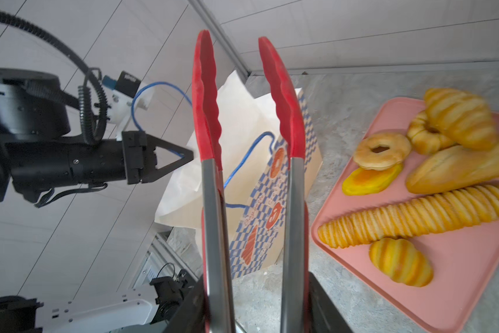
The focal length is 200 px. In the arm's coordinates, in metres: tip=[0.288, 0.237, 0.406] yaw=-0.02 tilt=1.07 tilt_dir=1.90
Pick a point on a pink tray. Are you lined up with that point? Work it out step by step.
Pink tray: pixel (464, 253)
Spot straight below the gripper: (363, 286)
Offset right in the image ≈ 0.165 m
Offset up in the image ≈ 0.047 m
Image right, in the arm's axes = (cos(yaw), sin(yaw)) = (cos(-0.02), sin(-0.02)) = (1.000, -0.020)
Image up, in the arm's axes = (-sin(yaw), cos(yaw)) = (0.020, 1.000)
Move = offset right × image right + offset up × image up = 0.165 × (1.000, -0.020) + 0.047 × (0.020, 1.000) = (0.166, 0.044) m
Goal = tip + move = (0.288, 0.237) + (0.166, 0.044) = (0.454, 0.281) m
Length of the move = √(0.166² + 0.044²) = 0.172 m
Lined up (within 0.02 m)? 0.172 ≥ 0.02, so no
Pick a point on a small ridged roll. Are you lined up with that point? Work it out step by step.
Small ridged roll: pixel (396, 257)
Spot straight below the gripper: (363, 286)
Offset right in the image ≈ 0.066 m
Offset up in the image ≈ 0.039 m
Image right, in the arm's axes = (cos(yaw), sin(yaw)) = (cos(-0.02), sin(-0.02)) = (1.000, -0.020)
Image up, in the arm's axes = (-sin(yaw), cos(yaw)) = (0.020, 1.000)
Move = offset right × image right + offset up × image up = 0.066 × (1.000, -0.020) + 0.039 × (0.020, 1.000) = (0.067, 0.038) m
Goal = tip + move = (0.288, 0.237) + (0.067, 0.038) = (0.355, 0.275) m
Length of the move = √(0.067² + 0.038²) = 0.077 m
Lined up (within 0.02 m)? 0.077 ≥ 0.02, so no
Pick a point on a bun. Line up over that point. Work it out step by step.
Bun: pixel (458, 111)
Spot straight below the gripper: (363, 286)
Offset right in the image ≈ 0.208 m
Offset up in the image ≈ 0.236 m
Image right, in the arm's axes = (cos(yaw), sin(yaw)) = (cos(-0.02), sin(-0.02)) = (1.000, -0.020)
Image up, in the arm's axes = (-sin(yaw), cos(yaw)) = (0.020, 1.000)
Move = offset right × image right + offset up × image up = 0.208 × (1.000, -0.020) + 0.236 × (0.020, 1.000) = (0.213, 0.232) m
Goal = tip + move = (0.288, 0.237) + (0.213, 0.232) = (0.501, 0.469) m
Length of the move = √(0.213² + 0.232²) = 0.315 m
Lined up to begin with (within 0.02 m)? 0.315 ≥ 0.02, so no
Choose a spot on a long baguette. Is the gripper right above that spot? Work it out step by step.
Long baguette: pixel (446, 211)
Spot straight below the gripper: (363, 286)
Offset right in the image ≈ 0.159 m
Offset up in the image ≈ 0.106 m
Image right, in the arm's axes = (cos(yaw), sin(yaw)) = (cos(-0.02), sin(-0.02)) = (1.000, -0.020)
Image up, in the arm's axes = (-sin(yaw), cos(yaw)) = (0.020, 1.000)
Move = offset right × image right + offset up × image up = 0.159 × (1.000, -0.020) + 0.106 × (0.020, 1.000) = (0.161, 0.103) m
Goal = tip + move = (0.288, 0.237) + (0.161, 0.103) = (0.449, 0.340) m
Length of the move = √(0.161² + 0.103²) = 0.191 m
Lined up (within 0.02 m)? 0.191 ≥ 0.02, so no
